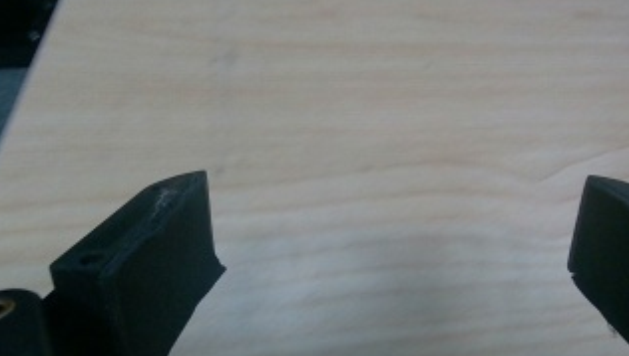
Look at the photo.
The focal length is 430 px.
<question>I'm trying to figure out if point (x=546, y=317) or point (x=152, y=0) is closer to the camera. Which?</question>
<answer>point (x=546, y=317)</answer>
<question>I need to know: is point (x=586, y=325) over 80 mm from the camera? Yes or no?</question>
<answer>Yes.</answer>
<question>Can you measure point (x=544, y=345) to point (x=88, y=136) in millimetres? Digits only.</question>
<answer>177</answer>
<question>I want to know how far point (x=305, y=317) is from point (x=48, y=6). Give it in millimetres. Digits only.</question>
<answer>1373</answer>
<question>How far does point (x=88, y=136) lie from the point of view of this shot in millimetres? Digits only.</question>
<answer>175</answer>
